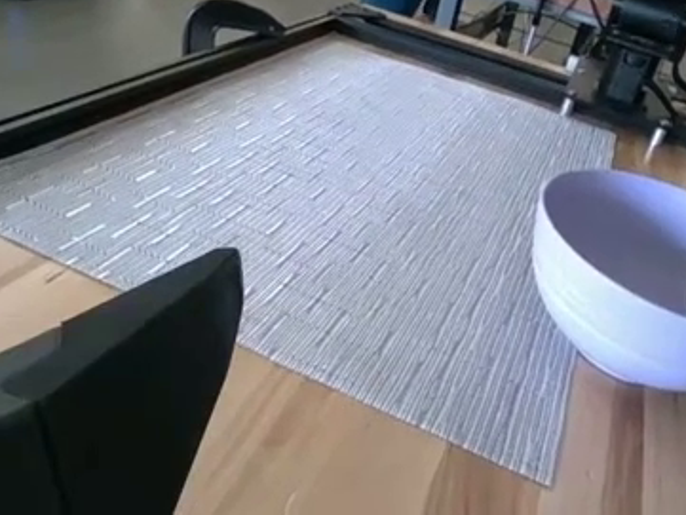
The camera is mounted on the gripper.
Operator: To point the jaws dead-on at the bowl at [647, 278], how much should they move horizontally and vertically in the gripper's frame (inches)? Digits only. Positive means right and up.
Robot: 5.0, -5.2
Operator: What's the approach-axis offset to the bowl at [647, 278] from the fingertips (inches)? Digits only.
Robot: 9.4
